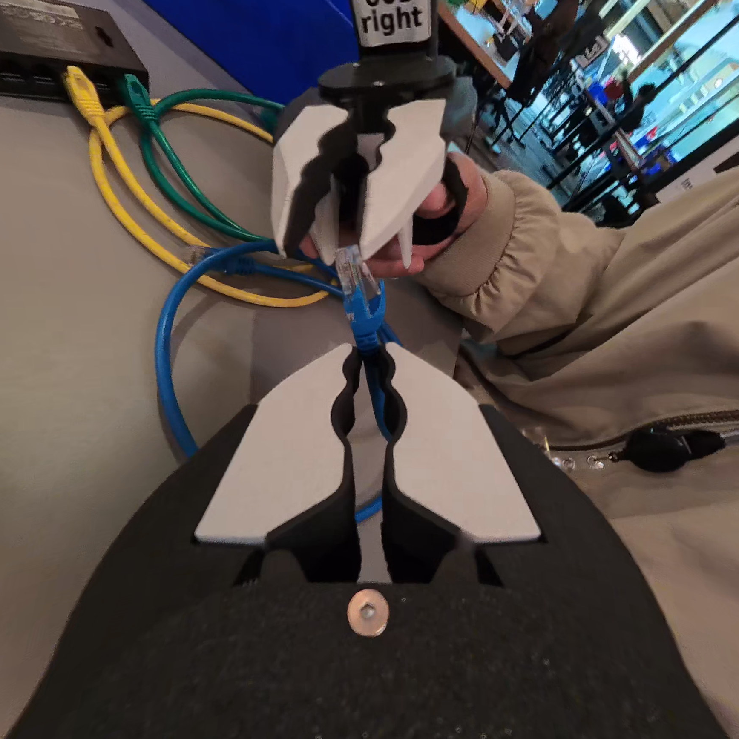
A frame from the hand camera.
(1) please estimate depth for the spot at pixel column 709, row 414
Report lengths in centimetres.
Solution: Maybe 23.1 cm.
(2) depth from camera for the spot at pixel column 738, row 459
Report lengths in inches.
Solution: About 8.1 in from the camera.
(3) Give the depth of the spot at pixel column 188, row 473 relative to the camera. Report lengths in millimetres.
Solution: 75 mm from the camera.
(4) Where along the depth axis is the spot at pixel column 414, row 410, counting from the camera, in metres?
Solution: It's about 0.092 m away.
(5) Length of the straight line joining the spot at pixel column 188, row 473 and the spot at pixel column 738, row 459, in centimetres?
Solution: 29.6 cm or so.
